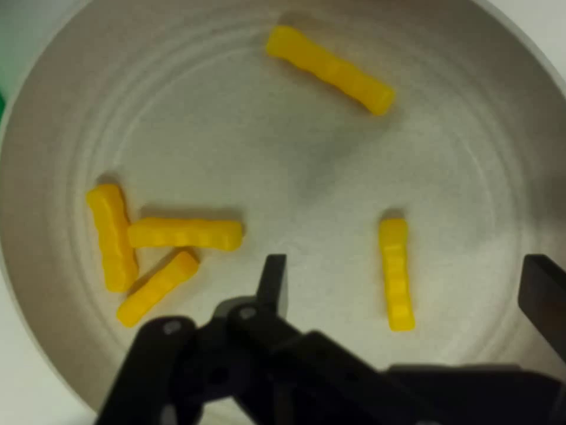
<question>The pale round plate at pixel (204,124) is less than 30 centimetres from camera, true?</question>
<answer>Yes</answer>
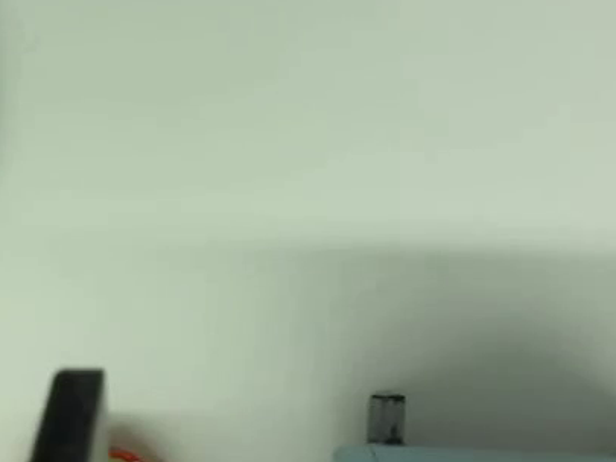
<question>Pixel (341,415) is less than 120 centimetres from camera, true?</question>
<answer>Yes</answer>
